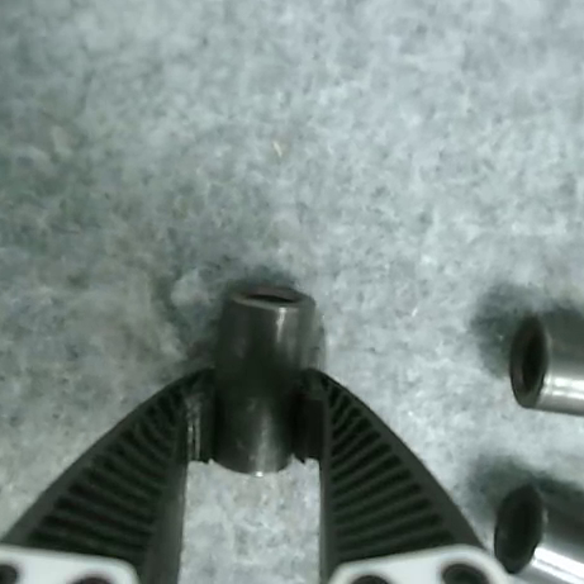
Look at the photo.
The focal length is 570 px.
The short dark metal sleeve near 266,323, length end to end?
Estimated 3.6 cm.

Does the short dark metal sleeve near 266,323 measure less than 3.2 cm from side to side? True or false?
true

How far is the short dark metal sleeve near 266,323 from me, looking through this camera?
Maybe 10.4 cm.

